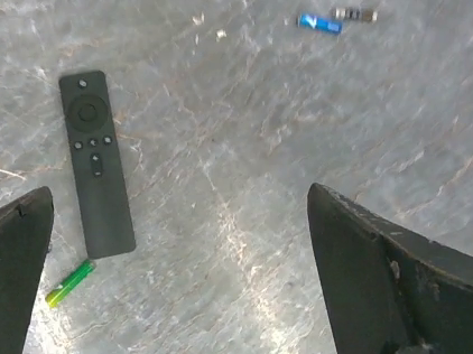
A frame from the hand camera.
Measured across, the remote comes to 4cm.
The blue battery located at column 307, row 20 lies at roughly 40cm from the camera.
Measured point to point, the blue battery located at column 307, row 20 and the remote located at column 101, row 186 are 24cm apart.
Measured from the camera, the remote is 35cm away.
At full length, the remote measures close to 15cm.
